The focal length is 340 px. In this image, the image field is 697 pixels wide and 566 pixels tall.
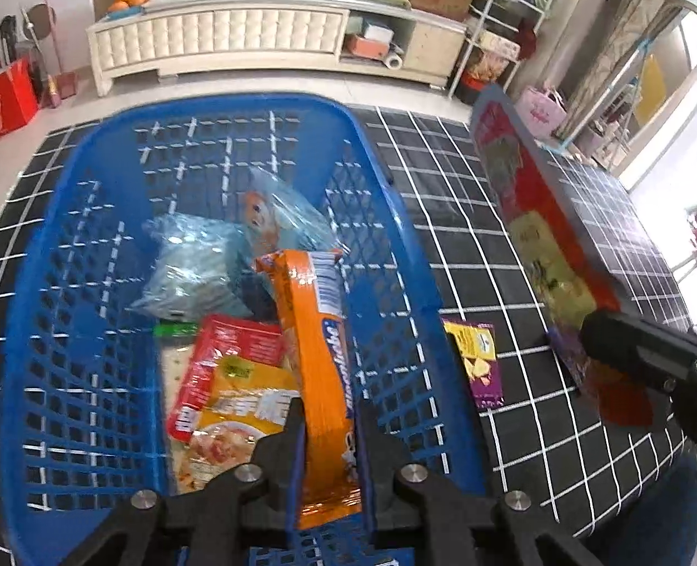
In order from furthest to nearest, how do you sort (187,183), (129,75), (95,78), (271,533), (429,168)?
1. (129,75)
2. (95,78)
3. (429,168)
4. (187,183)
5. (271,533)

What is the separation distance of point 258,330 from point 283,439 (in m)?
0.14

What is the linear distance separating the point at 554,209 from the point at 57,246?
205mm

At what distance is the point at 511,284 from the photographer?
0.33m

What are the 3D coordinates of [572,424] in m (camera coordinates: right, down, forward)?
(0.219, 0.129, 0.255)

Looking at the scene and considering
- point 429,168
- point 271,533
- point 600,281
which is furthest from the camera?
point 429,168

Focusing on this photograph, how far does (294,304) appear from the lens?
0.12 m

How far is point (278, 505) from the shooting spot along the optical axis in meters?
0.07

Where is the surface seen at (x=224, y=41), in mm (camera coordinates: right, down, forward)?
(-518, -1082, 1150)

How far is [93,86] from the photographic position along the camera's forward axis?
1178 millimetres

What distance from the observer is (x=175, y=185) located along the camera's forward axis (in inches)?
8.73

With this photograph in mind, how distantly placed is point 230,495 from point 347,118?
201 mm

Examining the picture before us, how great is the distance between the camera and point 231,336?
8.59 inches

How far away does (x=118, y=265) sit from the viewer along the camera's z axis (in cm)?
19.5

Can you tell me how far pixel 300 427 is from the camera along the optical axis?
0.306ft

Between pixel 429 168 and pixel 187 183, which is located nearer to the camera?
pixel 187 183

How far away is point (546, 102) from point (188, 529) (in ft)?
6.73

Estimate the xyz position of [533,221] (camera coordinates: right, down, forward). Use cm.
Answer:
(6.1, -2.1, 9.9)

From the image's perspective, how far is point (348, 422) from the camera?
0.10 metres

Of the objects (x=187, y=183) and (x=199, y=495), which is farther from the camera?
(x=187, y=183)

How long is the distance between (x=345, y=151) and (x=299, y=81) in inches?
56.35

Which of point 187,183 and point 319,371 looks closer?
point 319,371

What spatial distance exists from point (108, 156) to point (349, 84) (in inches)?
59.48
